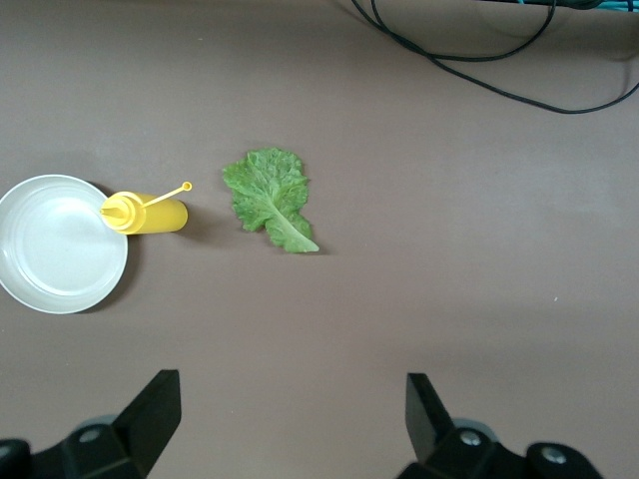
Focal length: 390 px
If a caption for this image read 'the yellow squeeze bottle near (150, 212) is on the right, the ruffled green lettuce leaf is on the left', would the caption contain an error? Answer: yes
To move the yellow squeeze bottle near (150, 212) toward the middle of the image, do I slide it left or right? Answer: right
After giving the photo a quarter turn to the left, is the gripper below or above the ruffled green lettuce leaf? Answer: above
